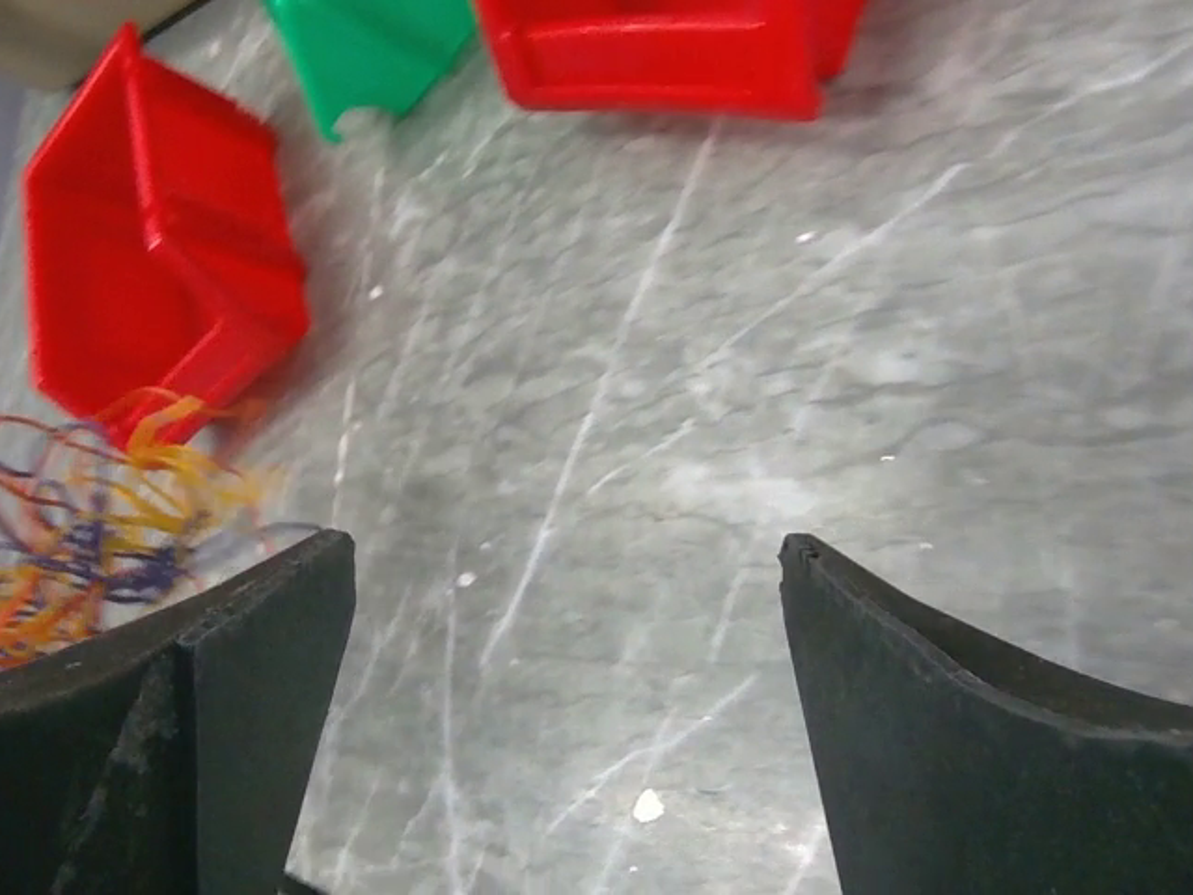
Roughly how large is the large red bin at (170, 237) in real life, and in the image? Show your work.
True size: about 15.6 cm
Opposite edges: (149, 60), (173, 390)
Apparent size = sqrt((173 - 149)^2 + (390 - 60)^2) = 331 px
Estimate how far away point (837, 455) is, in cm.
23.2
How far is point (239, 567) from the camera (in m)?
0.396
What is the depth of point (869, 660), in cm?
9.9
